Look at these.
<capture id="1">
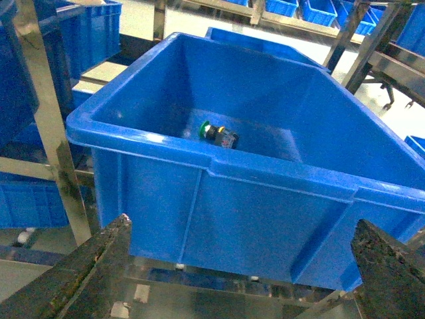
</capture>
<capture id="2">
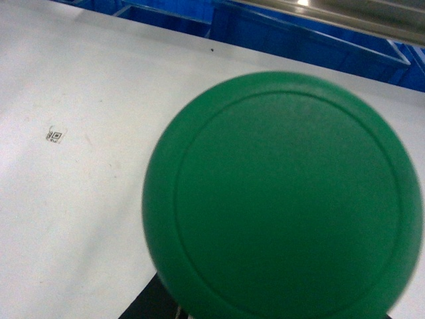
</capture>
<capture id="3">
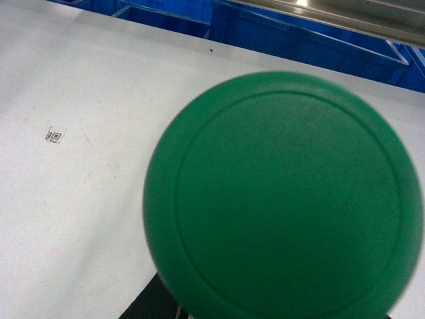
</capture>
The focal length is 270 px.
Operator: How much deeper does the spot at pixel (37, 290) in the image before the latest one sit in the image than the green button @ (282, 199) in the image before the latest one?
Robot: Measured from the camera, the spot at pixel (37, 290) in the image before the latest one sits behind the green button @ (282, 199) in the image before the latest one by 13.7 cm.
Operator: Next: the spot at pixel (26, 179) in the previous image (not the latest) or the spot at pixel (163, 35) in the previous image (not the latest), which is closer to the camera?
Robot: Between the spot at pixel (26, 179) in the previous image (not the latest) and the spot at pixel (163, 35) in the previous image (not the latest), the one more in the foreground is the spot at pixel (26, 179) in the previous image (not the latest).
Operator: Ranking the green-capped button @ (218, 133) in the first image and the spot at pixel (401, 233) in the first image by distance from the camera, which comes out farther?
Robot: Of the green-capped button @ (218, 133) in the first image and the spot at pixel (401, 233) in the first image, the one farther from the camera is the green-capped button @ (218, 133) in the first image.
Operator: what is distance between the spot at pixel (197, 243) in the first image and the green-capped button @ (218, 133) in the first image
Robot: The real-world distance between the spot at pixel (197, 243) in the first image and the green-capped button @ (218, 133) in the first image is approximately 28.9 cm.
